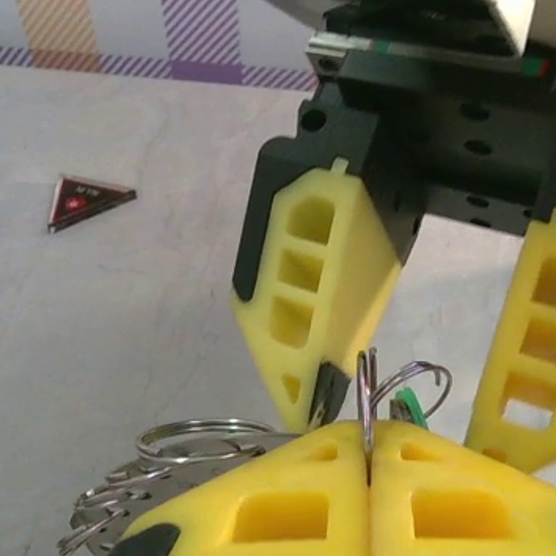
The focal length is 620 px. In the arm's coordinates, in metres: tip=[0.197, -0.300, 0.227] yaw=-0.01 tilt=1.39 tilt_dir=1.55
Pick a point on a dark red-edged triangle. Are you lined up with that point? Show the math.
Dark red-edged triangle: at (79, 198)
Spot straight below the gripper: below the image
Error right in the image ≈ -0.215 m
Error up in the image ≈ 0.342 m
Image right, in the arm's axes = (cos(yaw), sin(yaw)) = (cos(-0.01), sin(-0.01)) = (1.000, -0.010)
Image up, in the arm's axes = (-sin(yaw), cos(yaw)) = (0.010, 1.000)
Move = error right × image right + error up × image up = -0.215 × (1.000, -0.010) + 0.342 × (0.010, 1.000) = (-0.212, 0.344) m
Goal = tip + move = (0.197, -0.300) + (-0.212, 0.344) = (-0.015, 0.044) m
Distance to move = √((-0.212)² + 0.344²) = 0.404 m
Lined up (within 0.02 m)? 0.404 ≥ 0.02, so no
